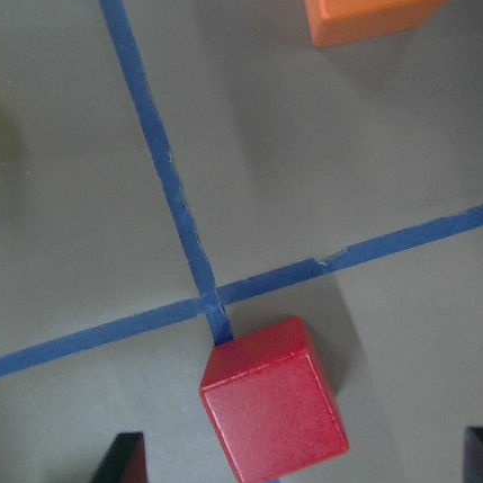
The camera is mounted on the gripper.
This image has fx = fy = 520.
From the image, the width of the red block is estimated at 5.0 cm.
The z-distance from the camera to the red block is 21.2 cm.
